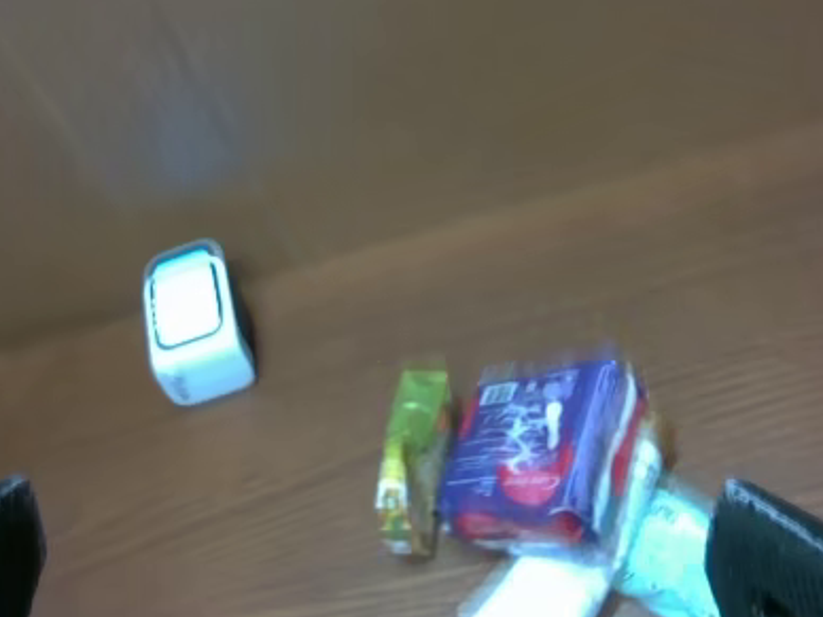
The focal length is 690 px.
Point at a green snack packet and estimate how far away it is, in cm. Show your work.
Position in the image: (423, 408)
Edge pixels: (400, 554), (426, 367)
Size in the image = sqrt((426 - 400)^2 + (554 - 367)^2) = 189 px
Actual size: about 14.1 cm
Distance from the camera = focal length * actual size / size in the image = 690 * 14.1 / 189 = 51.5 cm
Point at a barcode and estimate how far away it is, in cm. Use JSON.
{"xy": [497, 393], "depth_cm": 51.3}
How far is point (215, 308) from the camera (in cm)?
66.1
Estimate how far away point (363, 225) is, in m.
0.76
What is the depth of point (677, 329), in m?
0.57
